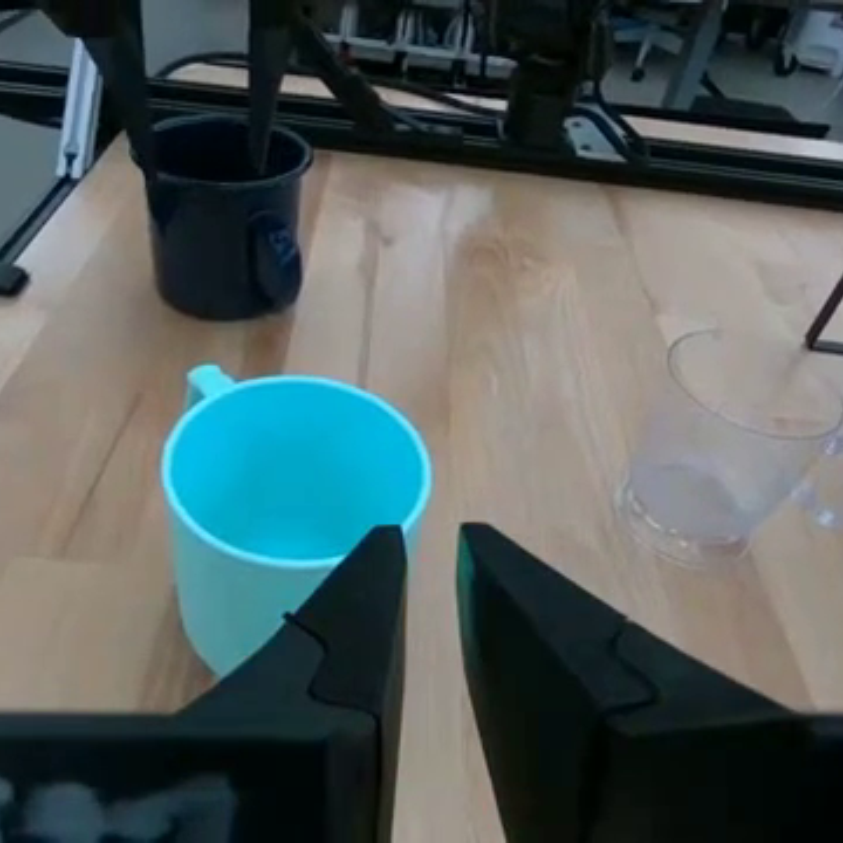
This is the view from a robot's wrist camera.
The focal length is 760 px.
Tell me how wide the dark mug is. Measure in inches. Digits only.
3.1

